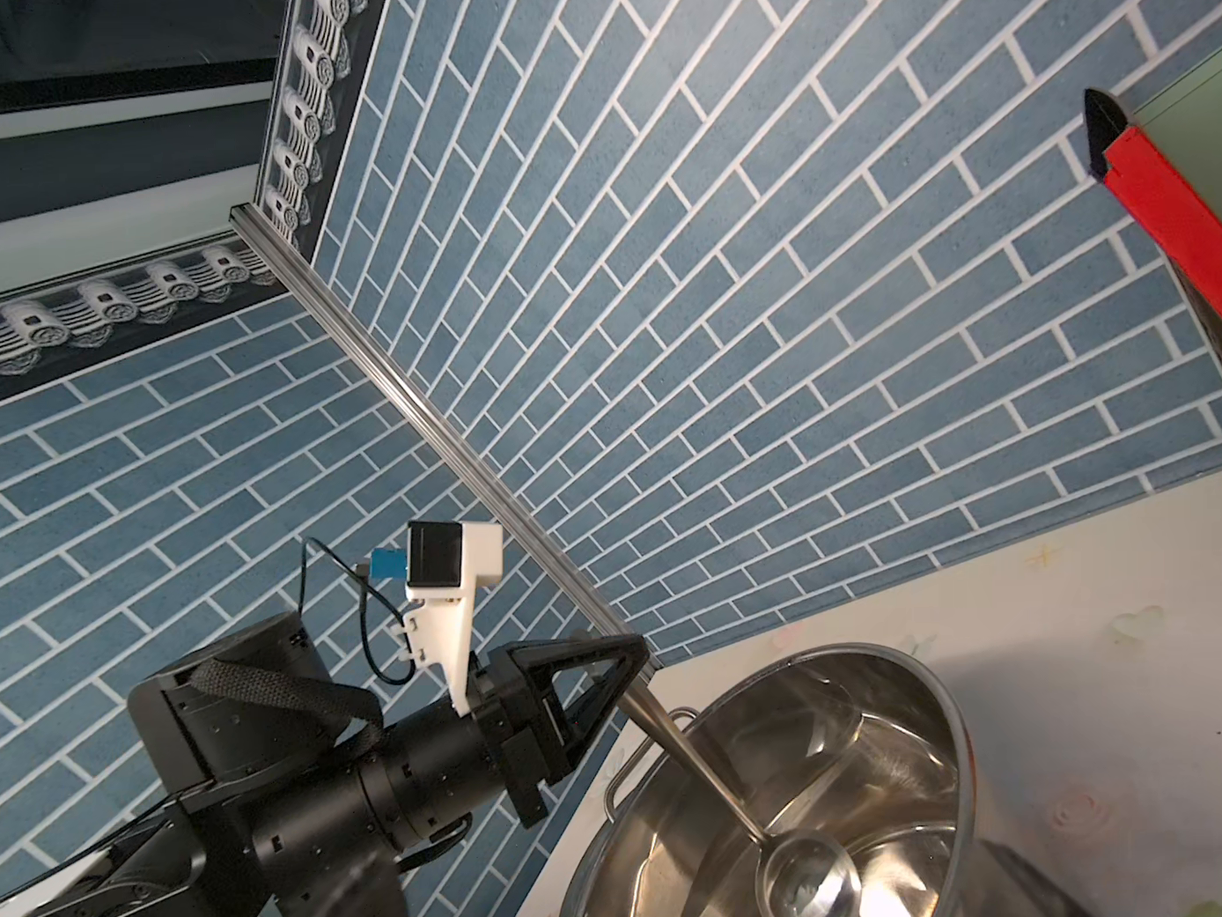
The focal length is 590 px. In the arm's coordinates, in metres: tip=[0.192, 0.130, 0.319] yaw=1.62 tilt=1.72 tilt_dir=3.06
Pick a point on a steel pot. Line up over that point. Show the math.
Steel pot: pixel (666, 892)
Where the gripper would land: below the image
Offset right in the image ≈ -0.174 m
Offset up in the image ≈ 0.268 m
Image right, in the arm's axes = (cos(yaw), sin(yaw)) = (cos(1.62), sin(1.62)) = (-0.049, 0.999)
Image up, in the arm's axes = (-sin(yaw), cos(yaw)) = (-0.999, -0.049)
Move = offset right · image right + offset up · image up = -0.174 · (-0.049, 0.999) + 0.268 · (-0.999, -0.049) = (-0.259, -0.187) m
Goal = tip + move = (0.192, 0.130) + (-0.259, -0.187) = (-0.067, -0.057) m
Length of the move = √((-0.259)² + (-0.187)²) = 0.319 m
Already lined up (within 0.02 m)? 0.319 ≥ 0.02, so no
